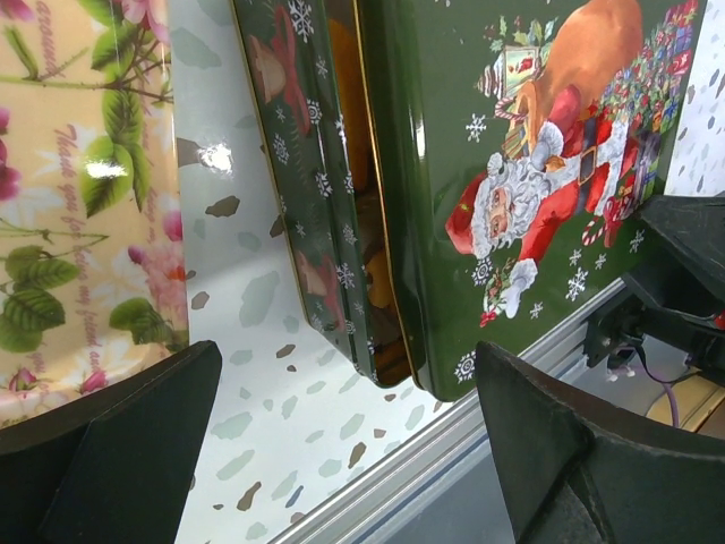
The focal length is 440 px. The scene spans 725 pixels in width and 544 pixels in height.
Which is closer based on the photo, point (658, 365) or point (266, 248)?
point (266, 248)

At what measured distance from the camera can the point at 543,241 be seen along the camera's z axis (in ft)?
0.580

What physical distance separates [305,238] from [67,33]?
3.70 inches

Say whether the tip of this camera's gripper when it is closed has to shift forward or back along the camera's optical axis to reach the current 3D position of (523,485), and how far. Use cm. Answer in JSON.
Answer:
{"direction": "back", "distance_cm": 4.5}

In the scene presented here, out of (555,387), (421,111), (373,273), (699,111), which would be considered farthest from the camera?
(699,111)

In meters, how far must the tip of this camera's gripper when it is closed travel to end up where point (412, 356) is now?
0.029

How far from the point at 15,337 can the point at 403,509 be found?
29.6cm

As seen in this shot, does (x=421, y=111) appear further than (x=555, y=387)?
Yes

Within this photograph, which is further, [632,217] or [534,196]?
[632,217]

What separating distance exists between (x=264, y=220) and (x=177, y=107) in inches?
2.10

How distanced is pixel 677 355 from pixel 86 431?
78.0cm

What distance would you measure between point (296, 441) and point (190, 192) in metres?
0.152

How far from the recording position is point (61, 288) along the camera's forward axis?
0.145 meters

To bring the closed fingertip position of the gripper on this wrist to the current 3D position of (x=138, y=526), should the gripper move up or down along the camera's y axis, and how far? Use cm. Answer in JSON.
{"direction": "down", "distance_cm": 2.9}

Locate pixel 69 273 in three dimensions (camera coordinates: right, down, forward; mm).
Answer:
(-99, -1, 145)

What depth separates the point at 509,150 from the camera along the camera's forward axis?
0.147 metres

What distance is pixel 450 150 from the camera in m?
0.133

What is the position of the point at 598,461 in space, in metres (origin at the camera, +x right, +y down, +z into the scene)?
(0.037, 0.030, 0.070)

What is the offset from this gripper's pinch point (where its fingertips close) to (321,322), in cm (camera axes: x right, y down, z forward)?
(-1.3, -0.4, 4.2)

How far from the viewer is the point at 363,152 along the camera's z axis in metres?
0.130

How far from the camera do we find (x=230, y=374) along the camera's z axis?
20.3 cm

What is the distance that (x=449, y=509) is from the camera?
394 millimetres

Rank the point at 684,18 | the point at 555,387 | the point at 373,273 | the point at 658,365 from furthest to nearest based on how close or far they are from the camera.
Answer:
the point at 658,365
the point at 684,18
the point at 373,273
the point at 555,387

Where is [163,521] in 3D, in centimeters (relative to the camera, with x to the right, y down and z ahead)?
(-5.0, 5.9, 10.5)

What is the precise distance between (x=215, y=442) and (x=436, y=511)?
0.811ft

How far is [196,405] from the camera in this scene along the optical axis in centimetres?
12.6

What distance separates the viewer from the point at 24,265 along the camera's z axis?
136 mm
